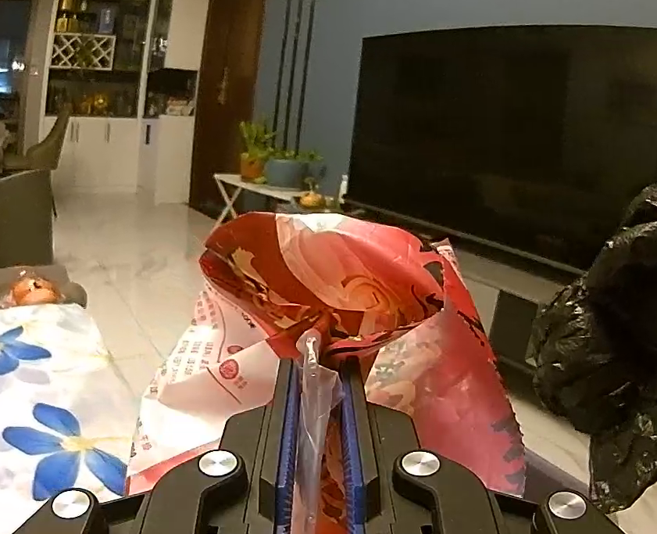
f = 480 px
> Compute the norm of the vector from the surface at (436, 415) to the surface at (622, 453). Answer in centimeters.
8.8
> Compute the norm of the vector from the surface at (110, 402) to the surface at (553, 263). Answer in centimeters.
150.9
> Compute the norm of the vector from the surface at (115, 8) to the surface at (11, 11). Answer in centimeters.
113.0
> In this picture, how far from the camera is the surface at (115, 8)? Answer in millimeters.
4029
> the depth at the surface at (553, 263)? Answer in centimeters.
150.7
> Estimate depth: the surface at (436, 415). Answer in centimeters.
11.2
